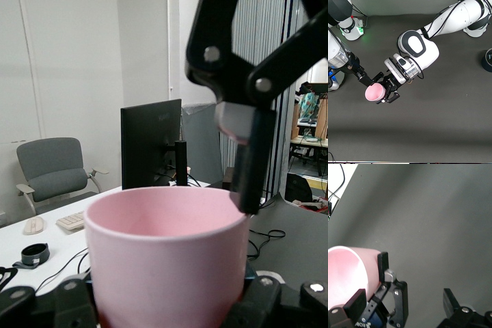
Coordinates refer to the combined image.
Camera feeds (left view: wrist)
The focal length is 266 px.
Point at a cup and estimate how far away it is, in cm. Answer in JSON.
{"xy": [167, 253], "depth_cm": 8.3}
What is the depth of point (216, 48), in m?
0.099
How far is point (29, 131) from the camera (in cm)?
199.9
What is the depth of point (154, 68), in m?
2.290
